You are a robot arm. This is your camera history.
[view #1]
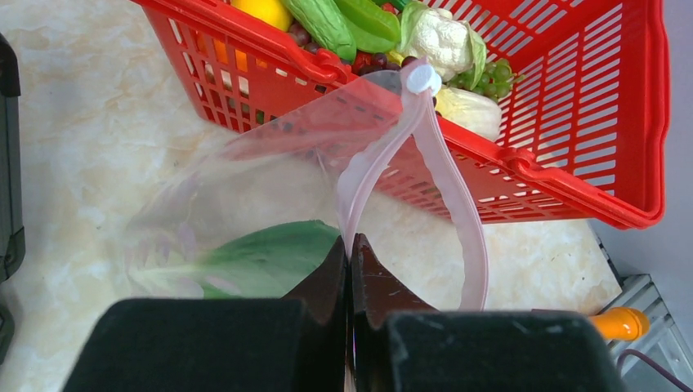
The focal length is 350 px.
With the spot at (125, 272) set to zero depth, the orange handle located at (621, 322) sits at 153 mm.
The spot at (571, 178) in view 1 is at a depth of 261 mm.
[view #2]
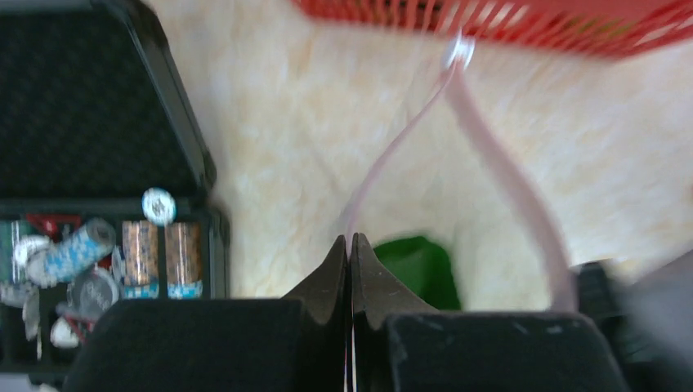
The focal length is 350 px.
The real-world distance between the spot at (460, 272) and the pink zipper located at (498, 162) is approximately 140 mm.
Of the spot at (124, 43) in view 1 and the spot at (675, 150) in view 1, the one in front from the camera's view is the spot at (124, 43) in view 1.
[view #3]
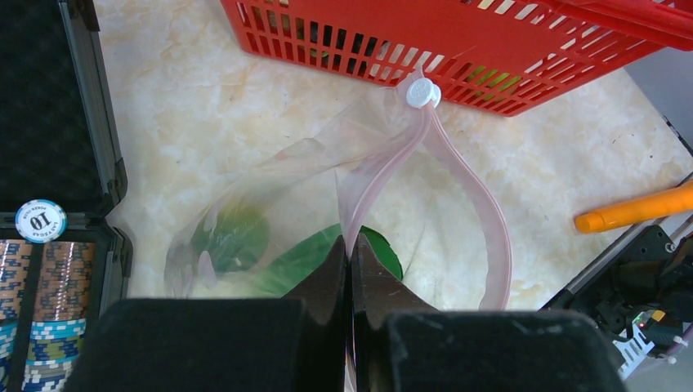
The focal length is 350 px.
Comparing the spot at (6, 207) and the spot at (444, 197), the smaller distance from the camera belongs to the spot at (6, 207).
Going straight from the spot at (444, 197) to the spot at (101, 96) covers 384 mm.
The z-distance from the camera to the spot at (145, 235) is 387 mm.
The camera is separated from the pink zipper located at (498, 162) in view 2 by 420 mm.
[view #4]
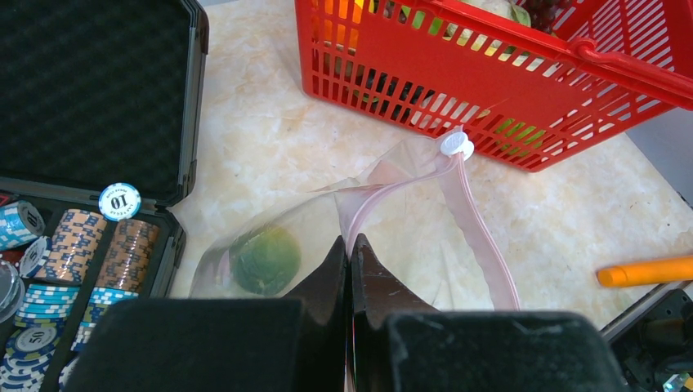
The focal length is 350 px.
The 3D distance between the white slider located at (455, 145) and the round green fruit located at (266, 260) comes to 293 mm.
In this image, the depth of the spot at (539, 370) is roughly 30 mm.
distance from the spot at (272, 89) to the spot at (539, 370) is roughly 544 mm
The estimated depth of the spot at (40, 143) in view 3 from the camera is 313 mm.
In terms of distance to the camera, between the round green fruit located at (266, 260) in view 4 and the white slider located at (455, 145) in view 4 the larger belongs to the round green fruit.
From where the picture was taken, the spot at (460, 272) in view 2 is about 430 mm away.
